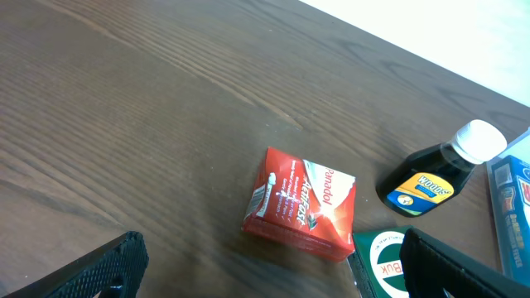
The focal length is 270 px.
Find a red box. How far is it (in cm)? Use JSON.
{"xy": [301, 205], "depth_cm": 20.9}
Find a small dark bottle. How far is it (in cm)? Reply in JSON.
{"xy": [427, 179], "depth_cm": 23.3}
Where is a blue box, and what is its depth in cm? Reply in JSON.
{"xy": [510, 169], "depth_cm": 32.0}
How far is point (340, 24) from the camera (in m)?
0.527
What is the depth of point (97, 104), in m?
0.257
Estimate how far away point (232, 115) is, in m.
0.296
